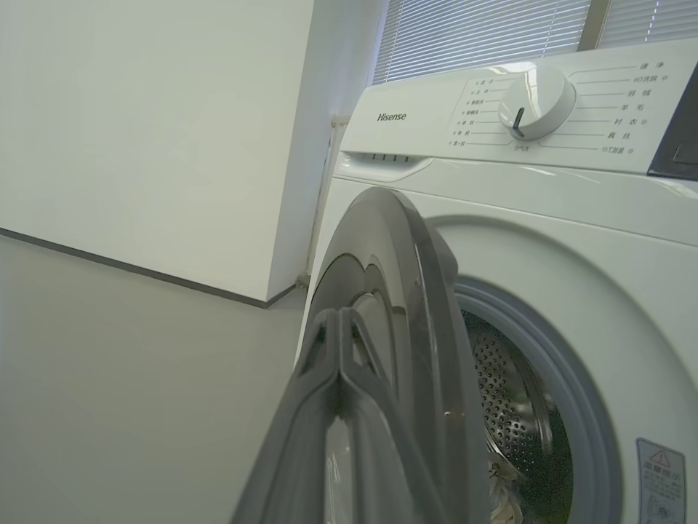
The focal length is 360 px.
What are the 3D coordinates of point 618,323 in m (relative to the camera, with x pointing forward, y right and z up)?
(0.230, 0.168, -0.038)

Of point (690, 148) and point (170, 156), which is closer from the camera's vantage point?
point (690, 148)

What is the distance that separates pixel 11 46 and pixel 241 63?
3.616 ft

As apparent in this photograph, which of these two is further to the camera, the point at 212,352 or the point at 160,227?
the point at 160,227

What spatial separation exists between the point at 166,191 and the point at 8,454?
40.75 inches

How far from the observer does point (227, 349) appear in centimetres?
130.6

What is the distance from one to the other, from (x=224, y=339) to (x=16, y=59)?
5.057 feet

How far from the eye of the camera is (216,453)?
2.769ft

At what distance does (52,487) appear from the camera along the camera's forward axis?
2.132 ft

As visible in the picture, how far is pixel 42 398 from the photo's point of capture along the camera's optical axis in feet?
2.813

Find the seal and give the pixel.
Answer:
(502, 495)

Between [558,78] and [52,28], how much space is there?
1.988 m

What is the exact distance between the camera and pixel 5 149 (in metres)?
1.479

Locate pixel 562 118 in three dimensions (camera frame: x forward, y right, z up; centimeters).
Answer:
(27.5, 16.1, 10.8)

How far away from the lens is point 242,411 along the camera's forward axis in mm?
1016

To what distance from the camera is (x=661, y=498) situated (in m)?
0.211

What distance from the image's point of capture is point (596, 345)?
24.1cm

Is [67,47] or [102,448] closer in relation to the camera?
[102,448]
